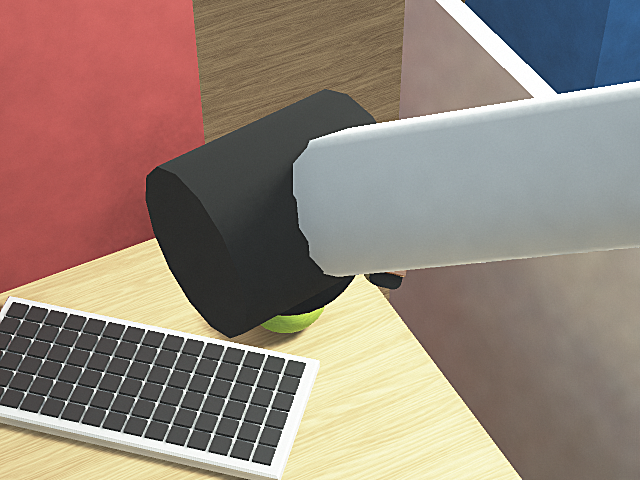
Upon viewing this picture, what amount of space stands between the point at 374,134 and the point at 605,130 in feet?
0.273

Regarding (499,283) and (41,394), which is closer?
(41,394)

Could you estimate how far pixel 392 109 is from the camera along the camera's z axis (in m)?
2.626

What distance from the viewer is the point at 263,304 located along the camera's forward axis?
0.444m

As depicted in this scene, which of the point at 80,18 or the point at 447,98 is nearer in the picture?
the point at 447,98

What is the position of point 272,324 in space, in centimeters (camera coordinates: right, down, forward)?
(-4.3, 7.6, 114.7)

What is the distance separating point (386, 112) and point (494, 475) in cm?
161.4

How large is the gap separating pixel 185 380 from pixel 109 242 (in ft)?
1.904

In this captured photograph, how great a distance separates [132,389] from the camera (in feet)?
3.659

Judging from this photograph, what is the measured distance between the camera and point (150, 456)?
1083 millimetres

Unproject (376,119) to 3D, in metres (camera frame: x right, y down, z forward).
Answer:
(0.115, -0.245, 2.604)

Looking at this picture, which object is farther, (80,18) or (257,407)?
(80,18)

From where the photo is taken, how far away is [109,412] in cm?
109.8

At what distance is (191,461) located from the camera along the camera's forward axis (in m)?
1.072

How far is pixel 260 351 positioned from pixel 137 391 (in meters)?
0.115

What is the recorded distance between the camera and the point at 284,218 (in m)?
0.439

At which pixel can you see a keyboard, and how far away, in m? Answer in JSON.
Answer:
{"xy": [151, 389], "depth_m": 1.115}

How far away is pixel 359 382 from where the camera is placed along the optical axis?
1141mm
